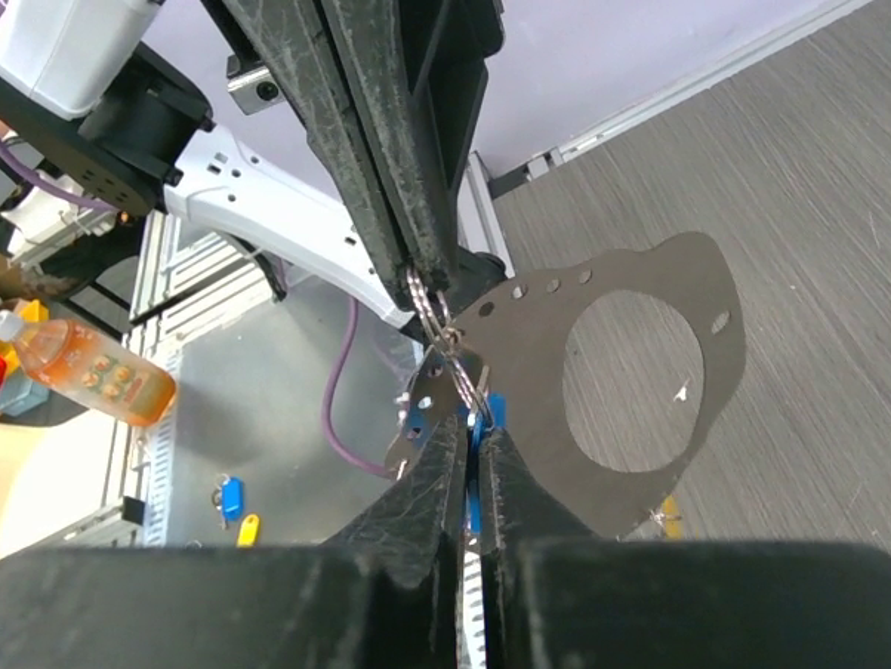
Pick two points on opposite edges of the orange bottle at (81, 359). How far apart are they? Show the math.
Real span ≈ 7.7 cm
Endpoints: (65, 394), (96, 331)
Apparent span = √((96 - 65)² + (394 - 331)²) = 70 px
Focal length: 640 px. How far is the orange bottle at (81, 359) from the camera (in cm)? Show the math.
Depth = focal length × real span / apparent span = 640 × 7.7 / 70 = 70.4 cm
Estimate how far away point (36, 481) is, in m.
1.475
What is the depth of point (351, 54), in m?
0.120
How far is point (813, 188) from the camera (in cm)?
55.8
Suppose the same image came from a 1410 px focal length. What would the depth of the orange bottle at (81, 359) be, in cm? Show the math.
Depth = focal length × real span / apparent span = 1410 × 7.7 / 70 = 155.1 cm
